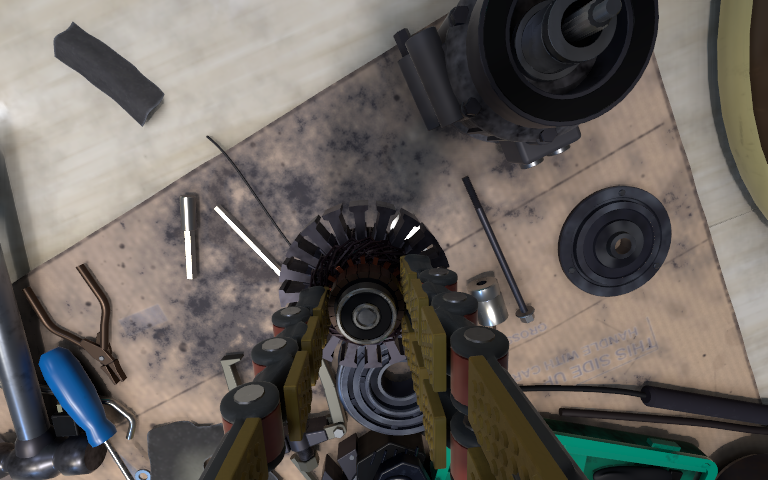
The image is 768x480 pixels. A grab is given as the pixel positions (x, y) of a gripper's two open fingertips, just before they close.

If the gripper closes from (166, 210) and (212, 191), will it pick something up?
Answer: Yes

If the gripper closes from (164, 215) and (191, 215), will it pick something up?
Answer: No

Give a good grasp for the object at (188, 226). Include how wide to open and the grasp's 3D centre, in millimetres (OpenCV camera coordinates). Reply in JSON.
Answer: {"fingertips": [[174, 235], [210, 238]], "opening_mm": 32, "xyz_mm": [-172, -3, 352]}

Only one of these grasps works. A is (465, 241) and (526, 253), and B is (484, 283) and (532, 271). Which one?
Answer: A

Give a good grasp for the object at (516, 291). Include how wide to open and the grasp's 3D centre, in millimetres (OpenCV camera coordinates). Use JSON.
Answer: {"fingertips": [[482, 257], [509, 242]], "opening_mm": 29, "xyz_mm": [105, 9, 369]}

